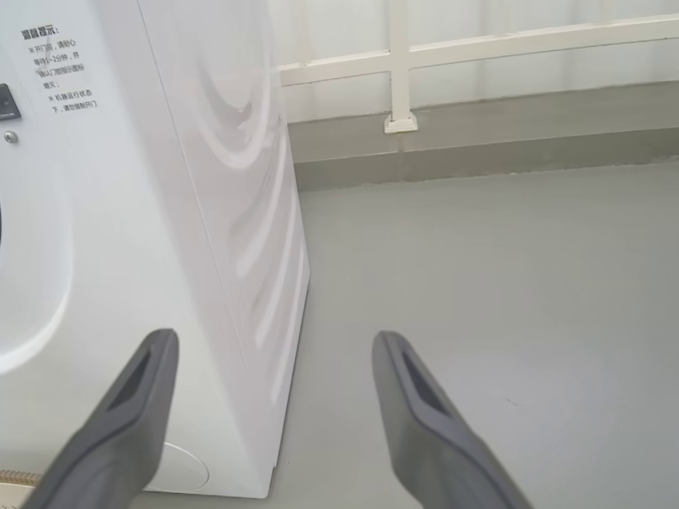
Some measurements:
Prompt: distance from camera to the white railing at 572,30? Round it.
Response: Approximately 44 in

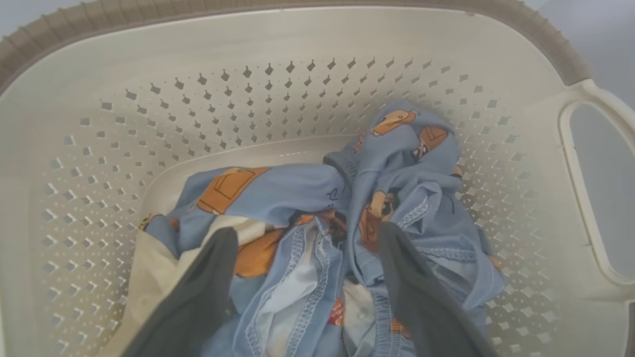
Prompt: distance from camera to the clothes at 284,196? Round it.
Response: Approximately 7 in

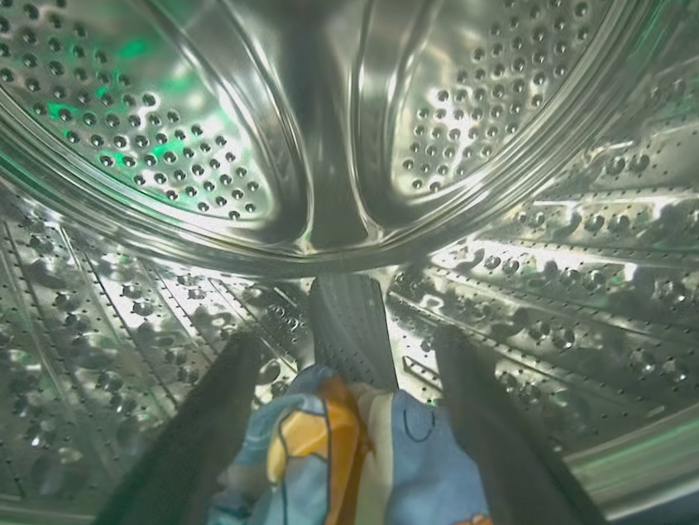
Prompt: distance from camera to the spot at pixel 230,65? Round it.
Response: Approximately 11 in

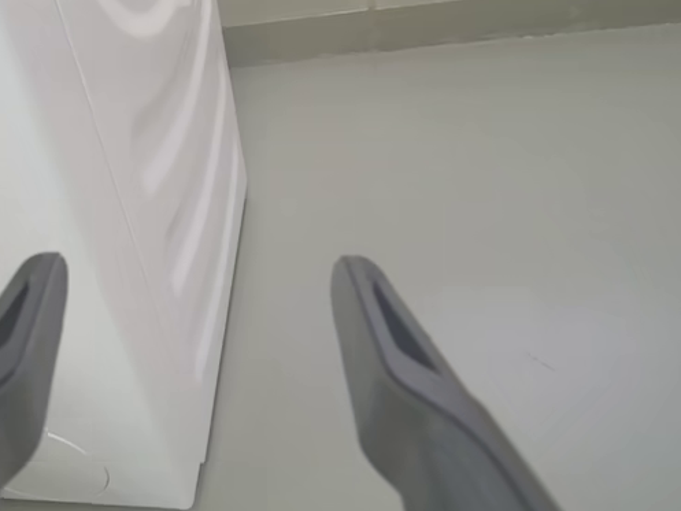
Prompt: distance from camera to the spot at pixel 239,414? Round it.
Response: Approximately 24 in

